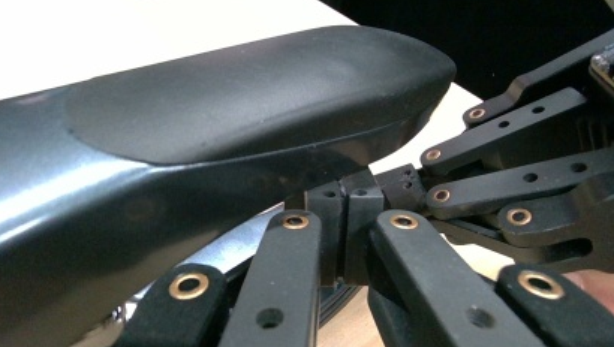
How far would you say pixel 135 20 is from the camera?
285mm

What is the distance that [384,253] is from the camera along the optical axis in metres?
0.067

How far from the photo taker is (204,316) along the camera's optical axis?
0.050 metres

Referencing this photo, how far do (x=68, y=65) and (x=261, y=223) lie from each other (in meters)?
0.187

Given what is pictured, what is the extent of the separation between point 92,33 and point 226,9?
0.492 ft

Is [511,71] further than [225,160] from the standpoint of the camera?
Yes

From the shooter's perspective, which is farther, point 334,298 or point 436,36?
point 436,36

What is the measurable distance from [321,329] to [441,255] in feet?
0.247

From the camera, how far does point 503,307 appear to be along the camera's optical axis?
4.7 centimetres

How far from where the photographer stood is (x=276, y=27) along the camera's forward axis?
1.139ft

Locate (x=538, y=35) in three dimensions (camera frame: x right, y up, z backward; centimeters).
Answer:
(60.9, 36.4, -84.3)

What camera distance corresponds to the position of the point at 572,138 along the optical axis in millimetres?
93

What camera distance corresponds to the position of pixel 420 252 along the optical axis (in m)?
0.062

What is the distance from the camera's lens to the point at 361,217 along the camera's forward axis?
0.079m

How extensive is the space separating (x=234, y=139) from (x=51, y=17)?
292 mm

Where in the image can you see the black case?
(216, 133)

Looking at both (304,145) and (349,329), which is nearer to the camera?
(304,145)

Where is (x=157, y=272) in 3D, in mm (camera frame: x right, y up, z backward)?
(-28, -19, -61)
